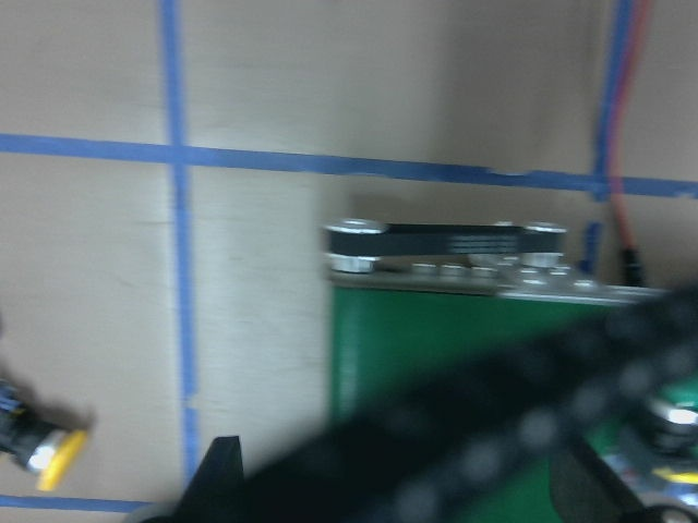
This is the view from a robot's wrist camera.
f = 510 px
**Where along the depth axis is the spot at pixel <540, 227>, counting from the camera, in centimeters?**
25.9 cm

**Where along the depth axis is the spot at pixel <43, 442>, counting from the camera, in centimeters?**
30.7 cm

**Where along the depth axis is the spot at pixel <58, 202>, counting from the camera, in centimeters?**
29.0 cm

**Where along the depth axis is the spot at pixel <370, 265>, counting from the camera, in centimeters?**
23.1 cm

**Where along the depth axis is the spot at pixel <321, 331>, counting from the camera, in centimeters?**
31.2 cm

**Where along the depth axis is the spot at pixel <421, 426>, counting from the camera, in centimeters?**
14.7 cm

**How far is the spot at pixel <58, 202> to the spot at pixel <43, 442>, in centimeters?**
14.7 cm

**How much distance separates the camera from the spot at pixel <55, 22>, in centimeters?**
26.5 cm

